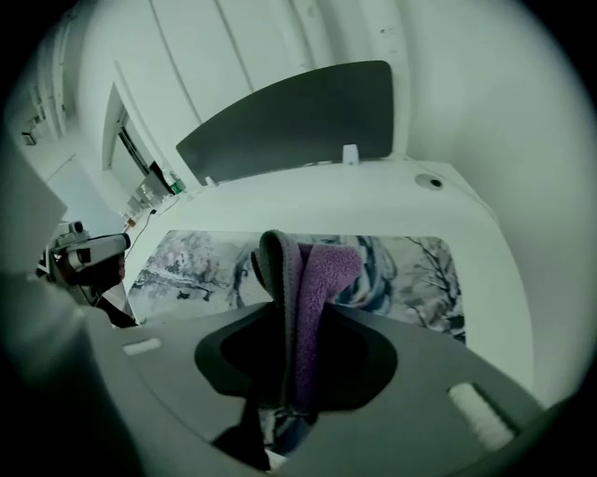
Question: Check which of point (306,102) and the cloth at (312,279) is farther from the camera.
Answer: point (306,102)

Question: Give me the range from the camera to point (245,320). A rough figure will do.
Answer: 68 millimetres

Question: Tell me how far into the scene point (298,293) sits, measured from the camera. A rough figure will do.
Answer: 85 millimetres

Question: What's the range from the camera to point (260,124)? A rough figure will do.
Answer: 336 millimetres

